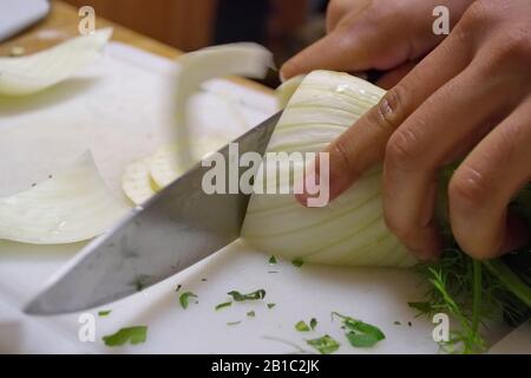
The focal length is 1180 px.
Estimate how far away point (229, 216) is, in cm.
59.0
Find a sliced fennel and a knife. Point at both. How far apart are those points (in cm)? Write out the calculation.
Sliced fennel: at (346, 213), depth ≈ 57.5 cm
Knife: at (153, 240), depth ≈ 54.8 cm
Offset across the image ≈ 9.2 cm
Depth offset = 57.5 - 54.8 = 2.7 cm
Total distance = sqrt(offset across the image^2 + depth offset^2) = sqrt(9.2^2 + 2.7^2) = 9.6 cm
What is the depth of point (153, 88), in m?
0.774
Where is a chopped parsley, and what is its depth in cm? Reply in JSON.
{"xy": [360, 332], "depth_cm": 54.8}
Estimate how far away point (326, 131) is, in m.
0.581
